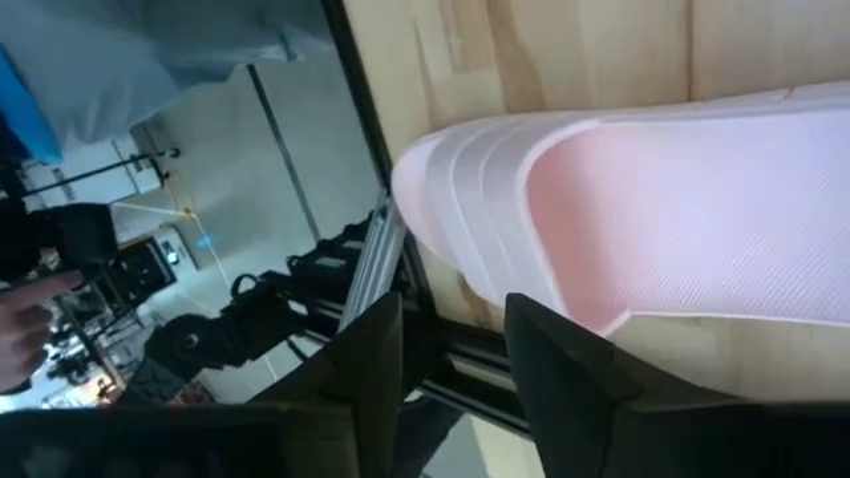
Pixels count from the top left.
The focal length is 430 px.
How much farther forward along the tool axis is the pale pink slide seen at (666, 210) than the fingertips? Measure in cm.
8.7 centimeters along the approach axis.
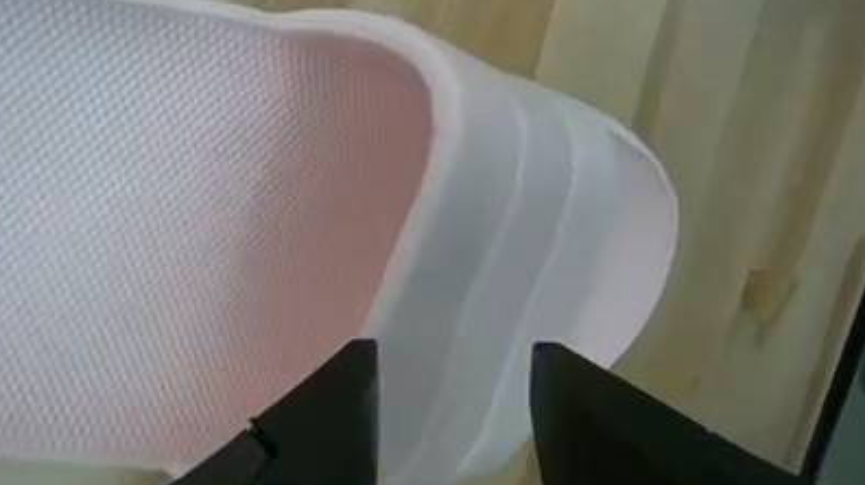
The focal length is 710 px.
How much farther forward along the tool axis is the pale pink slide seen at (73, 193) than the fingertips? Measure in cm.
3.0 centimeters along the approach axis.
